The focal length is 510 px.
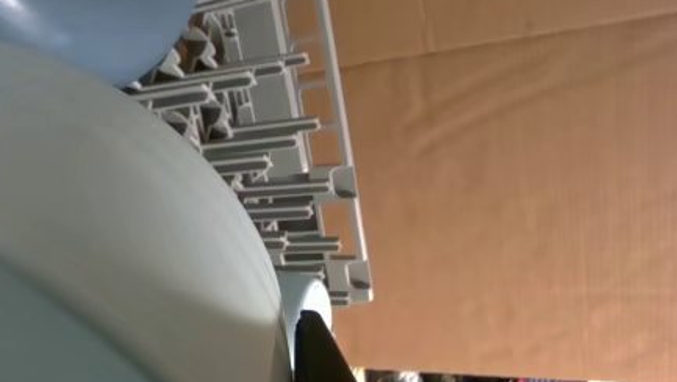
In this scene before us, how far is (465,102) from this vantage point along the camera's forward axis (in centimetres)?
54.9

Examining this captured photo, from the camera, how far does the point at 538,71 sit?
1.697 ft

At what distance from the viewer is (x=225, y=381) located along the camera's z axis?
0.210ft

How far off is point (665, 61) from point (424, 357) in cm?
44.2

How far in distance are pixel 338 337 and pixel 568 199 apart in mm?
356

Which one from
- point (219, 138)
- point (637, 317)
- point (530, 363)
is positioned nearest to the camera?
point (219, 138)

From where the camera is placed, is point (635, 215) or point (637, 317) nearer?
point (635, 215)

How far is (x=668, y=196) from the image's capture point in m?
0.533

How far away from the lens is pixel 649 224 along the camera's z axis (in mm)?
550

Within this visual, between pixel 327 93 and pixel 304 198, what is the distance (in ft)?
0.329

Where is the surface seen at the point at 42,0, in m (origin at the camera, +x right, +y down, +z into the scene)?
(-0.095, -0.061, 0.150)

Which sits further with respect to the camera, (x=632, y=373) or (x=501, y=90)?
(x=632, y=373)

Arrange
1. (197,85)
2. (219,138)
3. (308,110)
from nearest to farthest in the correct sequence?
(197,85), (219,138), (308,110)

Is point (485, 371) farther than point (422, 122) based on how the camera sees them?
Yes

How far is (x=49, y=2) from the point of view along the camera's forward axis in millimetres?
152

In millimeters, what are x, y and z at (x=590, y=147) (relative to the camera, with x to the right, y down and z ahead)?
(249, -44, 534)

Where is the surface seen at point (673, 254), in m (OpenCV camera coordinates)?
(0.337, 0.063, 0.555)

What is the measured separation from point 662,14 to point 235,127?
1.272 ft

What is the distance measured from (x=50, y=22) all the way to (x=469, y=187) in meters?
0.496

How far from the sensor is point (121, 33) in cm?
18.5

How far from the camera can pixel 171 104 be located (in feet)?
0.949

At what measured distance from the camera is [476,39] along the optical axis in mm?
521

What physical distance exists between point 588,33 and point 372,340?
0.458 metres
